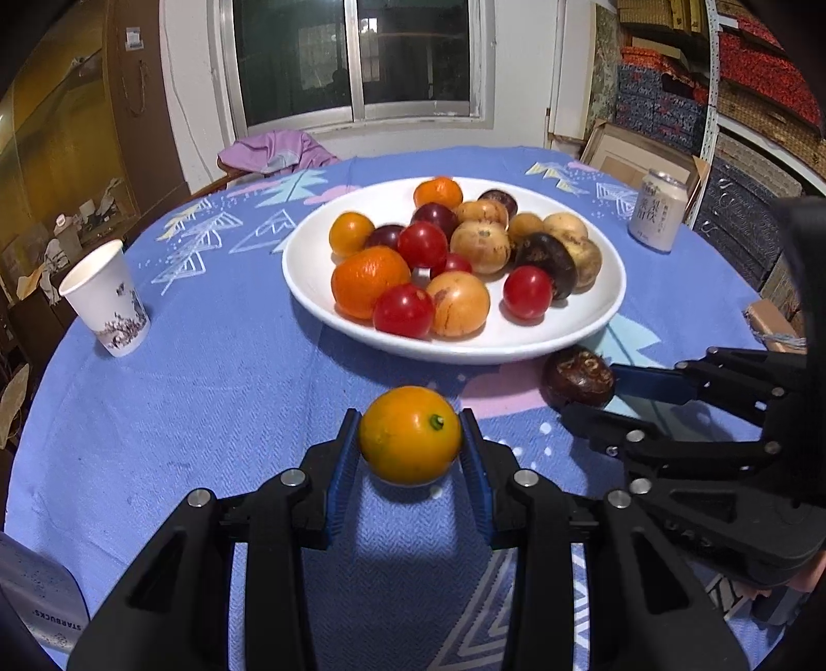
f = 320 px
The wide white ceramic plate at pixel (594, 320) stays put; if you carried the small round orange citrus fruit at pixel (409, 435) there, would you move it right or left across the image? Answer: right
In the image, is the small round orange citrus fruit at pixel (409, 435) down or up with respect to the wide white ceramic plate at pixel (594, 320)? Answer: down
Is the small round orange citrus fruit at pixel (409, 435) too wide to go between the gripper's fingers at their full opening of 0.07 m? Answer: no
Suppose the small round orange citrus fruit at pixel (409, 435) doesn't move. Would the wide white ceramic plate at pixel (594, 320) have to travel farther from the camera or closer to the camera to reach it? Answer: closer
